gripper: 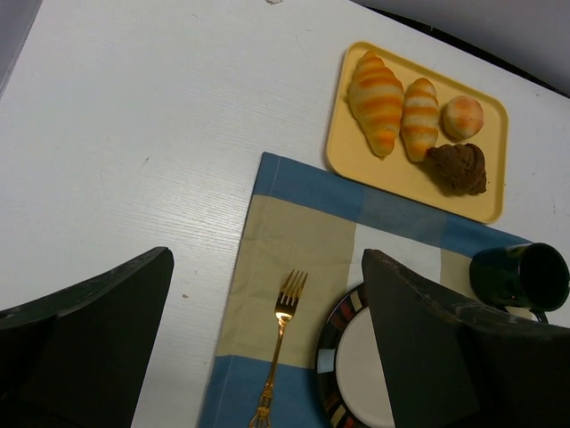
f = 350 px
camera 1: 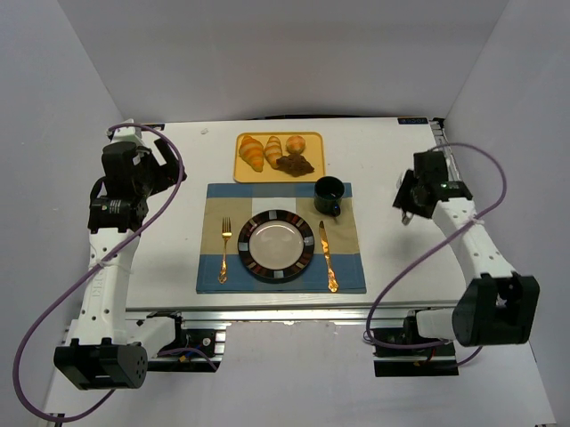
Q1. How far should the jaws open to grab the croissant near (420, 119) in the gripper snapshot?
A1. 5.3 cm

